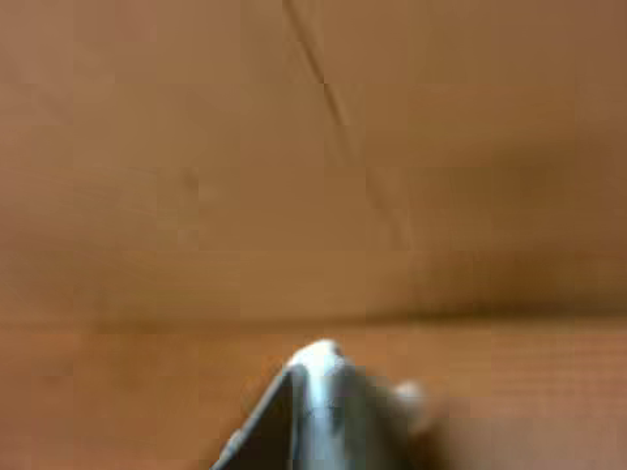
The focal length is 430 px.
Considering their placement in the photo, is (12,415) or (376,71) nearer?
(376,71)

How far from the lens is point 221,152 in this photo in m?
0.229

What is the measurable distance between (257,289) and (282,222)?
0.105 m

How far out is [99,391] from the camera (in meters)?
0.461

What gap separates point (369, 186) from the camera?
23.6cm

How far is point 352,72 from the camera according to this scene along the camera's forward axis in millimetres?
178

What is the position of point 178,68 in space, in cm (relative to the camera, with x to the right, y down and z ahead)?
(-6.0, -7.4, 18.8)

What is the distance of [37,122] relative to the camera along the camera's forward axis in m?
0.228

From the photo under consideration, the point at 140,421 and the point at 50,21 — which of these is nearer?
the point at 50,21

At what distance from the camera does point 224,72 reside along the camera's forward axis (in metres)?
0.187

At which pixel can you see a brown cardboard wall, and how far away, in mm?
[297,144], 217 mm

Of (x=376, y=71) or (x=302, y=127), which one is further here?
(x=302, y=127)

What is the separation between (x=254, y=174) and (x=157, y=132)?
0.055m

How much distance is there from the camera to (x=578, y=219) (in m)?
0.237

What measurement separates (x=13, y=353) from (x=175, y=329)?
27.0 cm

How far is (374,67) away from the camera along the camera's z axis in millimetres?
175

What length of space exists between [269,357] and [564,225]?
275 mm

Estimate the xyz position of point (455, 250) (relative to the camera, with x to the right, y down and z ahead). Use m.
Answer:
(0.093, 0.010, 0.278)
